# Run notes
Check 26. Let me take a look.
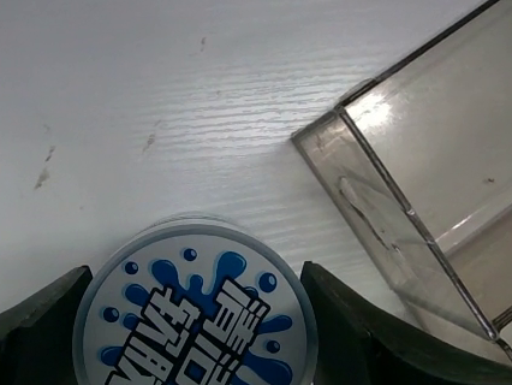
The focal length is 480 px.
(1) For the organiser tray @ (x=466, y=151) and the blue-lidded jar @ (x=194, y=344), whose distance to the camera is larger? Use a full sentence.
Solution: Out of the organiser tray @ (x=466, y=151) and the blue-lidded jar @ (x=194, y=344), the one further from the camera is the organiser tray.
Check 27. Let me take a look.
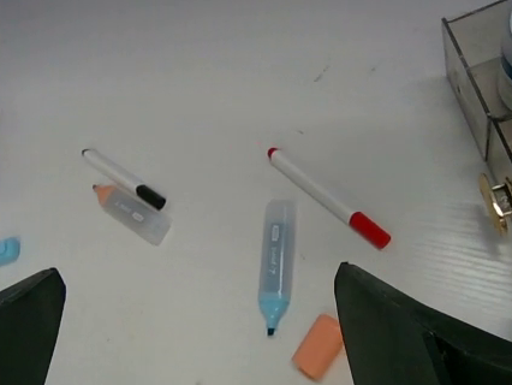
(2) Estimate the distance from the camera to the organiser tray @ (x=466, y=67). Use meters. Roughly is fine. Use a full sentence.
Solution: The distance between the camera and the organiser tray @ (x=466, y=67) comes out to 0.30 m.
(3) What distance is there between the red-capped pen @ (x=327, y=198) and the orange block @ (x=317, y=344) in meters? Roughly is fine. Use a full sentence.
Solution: The vector from the red-capped pen @ (x=327, y=198) to the orange block @ (x=317, y=344) has a length of 0.11 m.
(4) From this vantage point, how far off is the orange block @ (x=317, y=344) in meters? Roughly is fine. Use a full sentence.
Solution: The range from the camera to the orange block @ (x=317, y=344) is 0.32 m.
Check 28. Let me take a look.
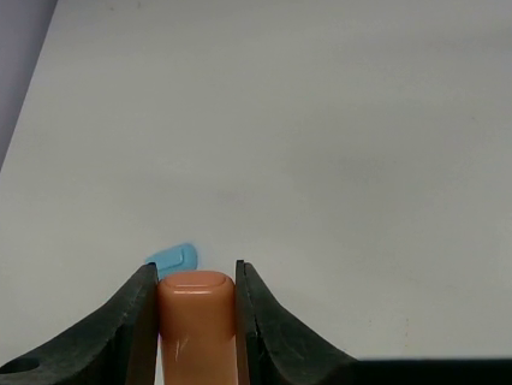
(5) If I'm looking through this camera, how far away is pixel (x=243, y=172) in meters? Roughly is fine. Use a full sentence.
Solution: Relative to the camera, pixel (x=243, y=172) sits at a depth of 0.40 m.
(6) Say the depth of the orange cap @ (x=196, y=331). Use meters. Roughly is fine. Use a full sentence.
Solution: The scene depth at the orange cap @ (x=196, y=331) is 0.14 m.
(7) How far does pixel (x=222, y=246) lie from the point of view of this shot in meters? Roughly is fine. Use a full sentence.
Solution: The camera is separated from pixel (x=222, y=246) by 0.39 m.
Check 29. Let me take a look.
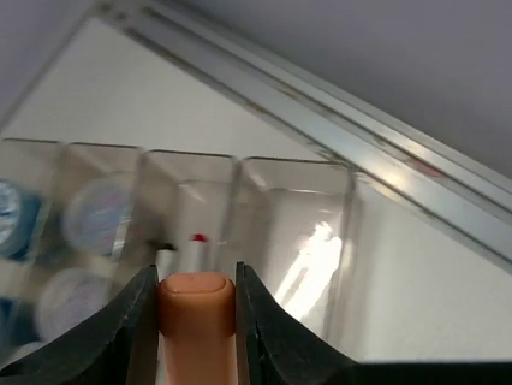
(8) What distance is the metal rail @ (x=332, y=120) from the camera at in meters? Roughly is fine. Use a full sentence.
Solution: The distance between the lens and the metal rail @ (x=332, y=120) is 0.40 m.
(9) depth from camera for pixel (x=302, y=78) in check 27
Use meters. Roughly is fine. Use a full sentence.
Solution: The distance between the lens and pixel (x=302, y=78) in check 27 is 0.42 m.
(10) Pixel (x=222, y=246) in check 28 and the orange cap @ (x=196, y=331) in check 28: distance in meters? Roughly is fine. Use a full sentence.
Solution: Going straight from pixel (x=222, y=246) in check 28 to the orange cap @ (x=196, y=331) in check 28 covers 0.25 m.
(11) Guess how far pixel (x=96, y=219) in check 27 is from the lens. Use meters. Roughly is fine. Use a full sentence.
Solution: The z-distance from the camera to pixel (x=96, y=219) in check 27 is 0.45 m.
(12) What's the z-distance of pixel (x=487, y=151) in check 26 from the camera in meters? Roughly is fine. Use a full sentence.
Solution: Pixel (x=487, y=151) in check 26 sits 0.21 m from the camera.
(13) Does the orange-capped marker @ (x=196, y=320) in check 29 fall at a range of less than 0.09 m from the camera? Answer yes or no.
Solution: no
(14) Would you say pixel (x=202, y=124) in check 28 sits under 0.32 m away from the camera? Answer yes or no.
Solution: no
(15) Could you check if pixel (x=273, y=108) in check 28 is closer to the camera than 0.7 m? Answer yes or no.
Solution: yes
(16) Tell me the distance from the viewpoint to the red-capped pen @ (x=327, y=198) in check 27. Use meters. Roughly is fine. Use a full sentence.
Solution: The camera sees the red-capped pen @ (x=327, y=198) in check 27 at a depth of 0.37 m.
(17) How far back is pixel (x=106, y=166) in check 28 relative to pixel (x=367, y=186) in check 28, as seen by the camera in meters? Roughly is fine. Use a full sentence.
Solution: The difference in camera distance, pixel (x=106, y=166) in check 28 minus pixel (x=367, y=186) in check 28, is 0.15 m.
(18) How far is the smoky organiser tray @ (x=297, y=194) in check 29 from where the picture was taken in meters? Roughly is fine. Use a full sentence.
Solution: The camera sees the smoky organiser tray @ (x=297, y=194) in check 29 at a depth of 0.37 m.
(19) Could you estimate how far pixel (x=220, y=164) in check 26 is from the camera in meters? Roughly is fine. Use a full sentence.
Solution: The estimated depth of pixel (x=220, y=164) in check 26 from the camera is 0.19 m.
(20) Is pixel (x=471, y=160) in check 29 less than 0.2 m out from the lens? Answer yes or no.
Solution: no
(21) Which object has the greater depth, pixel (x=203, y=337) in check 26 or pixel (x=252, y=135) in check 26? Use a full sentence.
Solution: Looking at pixel (x=203, y=337) in check 26 and pixel (x=252, y=135) in check 26, the one further back is pixel (x=252, y=135) in check 26.
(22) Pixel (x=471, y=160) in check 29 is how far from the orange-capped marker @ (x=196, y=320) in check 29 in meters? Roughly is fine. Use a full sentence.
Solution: The straight-line distance between the orange-capped marker @ (x=196, y=320) in check 29 and pixel (x=471, y=160) in check 29 is 0.29 m.
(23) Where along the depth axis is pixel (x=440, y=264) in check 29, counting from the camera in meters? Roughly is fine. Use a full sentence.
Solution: Pixel (x=440, y=264) in check 29 sits 0.33 m from the camera.
